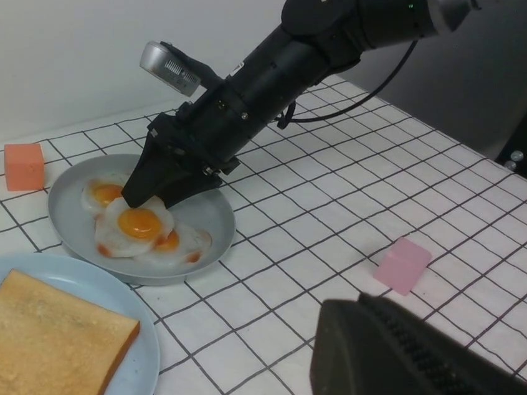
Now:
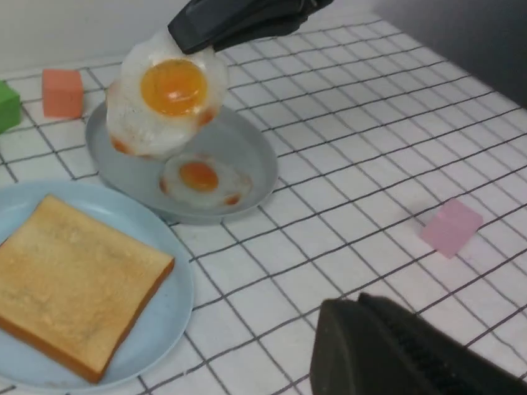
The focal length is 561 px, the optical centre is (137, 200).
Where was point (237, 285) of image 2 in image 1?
[203, 343]
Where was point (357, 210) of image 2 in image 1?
[314, 256]
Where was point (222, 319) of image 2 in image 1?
[190, 380]
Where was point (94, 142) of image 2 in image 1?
[57, 212]
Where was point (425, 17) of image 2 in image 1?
[366, 63]
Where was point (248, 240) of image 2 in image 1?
[211, 296]
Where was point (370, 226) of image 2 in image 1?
[327, 271]
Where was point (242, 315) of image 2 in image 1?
[209, 373]
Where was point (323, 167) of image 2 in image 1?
[278, 217]
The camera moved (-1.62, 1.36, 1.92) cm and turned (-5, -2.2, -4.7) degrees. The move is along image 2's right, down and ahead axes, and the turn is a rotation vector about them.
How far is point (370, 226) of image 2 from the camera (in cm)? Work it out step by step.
In image 1: (327, 271)
Lens distortion: small
Without the rotation = (327, 271) rotated by (5, 2.2, 4.7) degrees = (345, 239)
Parallax in x = 345 - 370 = -25 px
Pixels from centre = 345 - 137 = 208 px
Depth = (focal length · move right - pixels from centre · move ahead) / parallax = (561 · (-1.62) - 208 · 1.92) / (-25) = (-908.82 - 399.36) / (-25) = -1308.18 / (-25) = 52.3 cm
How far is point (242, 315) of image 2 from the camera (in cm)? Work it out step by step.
In image 1: (209, 373)
Lens distortion: small
Without the rotation = (209, 373) rotated by (5, 2.2, 4.7) degrees = (217, 327)
Parallax in x = 217 - 242 = -25 px
Pixels from centre = 217 - 137 = 80 px
Depth = (focal length · move right - pixels from centre · move ahead) / parallax = (561 · (-1.62) - 80 · 1.92) / (-25) = (-908.82 - 153.6) / (-25) = -1062.42 / (-25) = 42.5 cm
